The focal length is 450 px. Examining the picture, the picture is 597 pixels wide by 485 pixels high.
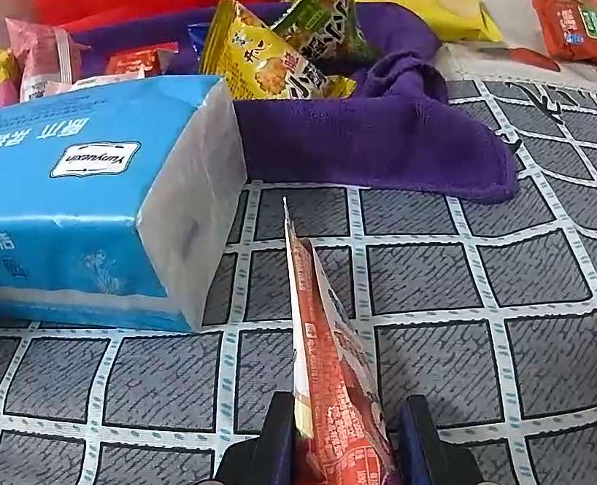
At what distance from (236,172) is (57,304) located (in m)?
0.089

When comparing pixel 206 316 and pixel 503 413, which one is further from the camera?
pixel 206 316

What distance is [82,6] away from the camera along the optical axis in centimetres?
35.1

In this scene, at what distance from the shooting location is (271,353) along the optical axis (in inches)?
5.33

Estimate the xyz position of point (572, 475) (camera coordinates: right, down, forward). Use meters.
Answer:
(0.074, 0.062, 0.094)

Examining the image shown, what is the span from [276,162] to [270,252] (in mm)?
47

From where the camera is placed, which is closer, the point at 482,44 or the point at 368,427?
the point at 368,427

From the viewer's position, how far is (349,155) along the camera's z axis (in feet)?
0.614

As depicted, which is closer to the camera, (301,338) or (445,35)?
(301,338)

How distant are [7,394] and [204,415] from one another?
0.079 m

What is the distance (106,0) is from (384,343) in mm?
393

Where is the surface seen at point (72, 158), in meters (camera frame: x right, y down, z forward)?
(-0.070, -0.027, 0.125)

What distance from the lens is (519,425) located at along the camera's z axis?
0.108m

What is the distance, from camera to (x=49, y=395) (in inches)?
5.11

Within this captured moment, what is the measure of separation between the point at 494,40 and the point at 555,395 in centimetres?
31.6

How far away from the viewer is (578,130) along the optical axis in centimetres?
22.3

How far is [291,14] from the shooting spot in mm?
225

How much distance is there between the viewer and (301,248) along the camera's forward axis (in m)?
0.130

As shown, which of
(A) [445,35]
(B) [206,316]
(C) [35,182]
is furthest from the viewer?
(A) [445,35]

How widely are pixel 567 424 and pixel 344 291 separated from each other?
8.4 centimetres

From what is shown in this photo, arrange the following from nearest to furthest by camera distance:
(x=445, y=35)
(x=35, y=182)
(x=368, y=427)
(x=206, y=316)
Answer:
1. (x=368, y=427)
2. (x=35, y=182)
3. (x=206, y=316)
4. (x=445, y=35)

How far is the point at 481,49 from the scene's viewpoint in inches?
13.22

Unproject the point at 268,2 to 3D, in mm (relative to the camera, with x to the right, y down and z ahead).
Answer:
(-29, -198, 334)
